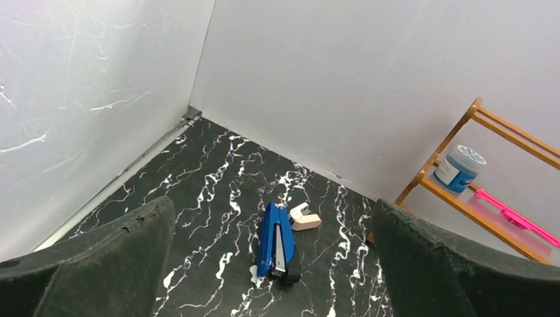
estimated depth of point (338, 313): 49.0 centimeters
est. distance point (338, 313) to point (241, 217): 22.0 centimeters
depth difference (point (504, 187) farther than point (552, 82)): 11.2 centimeters
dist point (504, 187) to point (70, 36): 83.5 centimeters
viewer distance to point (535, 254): 53.4 centimeters
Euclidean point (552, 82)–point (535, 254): 32.4 centimeters
